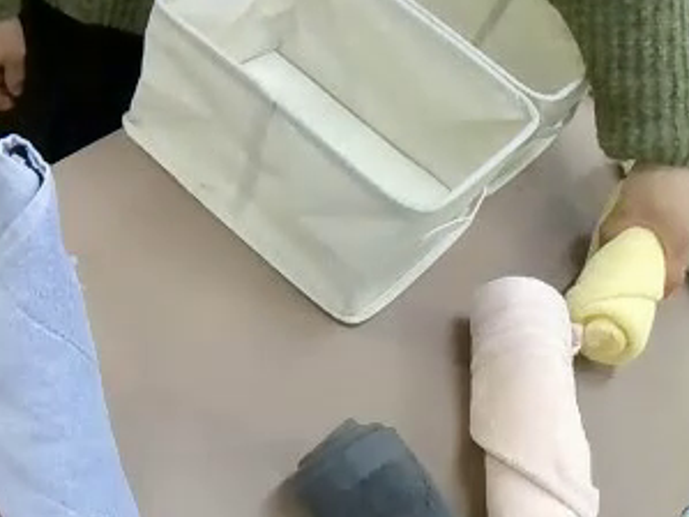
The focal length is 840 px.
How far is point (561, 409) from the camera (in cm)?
59.8
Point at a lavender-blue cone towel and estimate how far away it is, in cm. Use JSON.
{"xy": [24, 375], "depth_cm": 42.9}
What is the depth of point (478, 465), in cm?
64.3
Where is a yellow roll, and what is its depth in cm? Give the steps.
Pixel: (614, 298)
Edges: (576, 280), (655, 307)
Size in pixels = sqrt((655 - 576)^2 + (307 - 280)^2) = 83 px
Actual size: about 7.4 cm
Depth = focal length * actual size / size in pixels = 840 * 7.4 / 83 = 74.9 cm
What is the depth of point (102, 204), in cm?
64.6
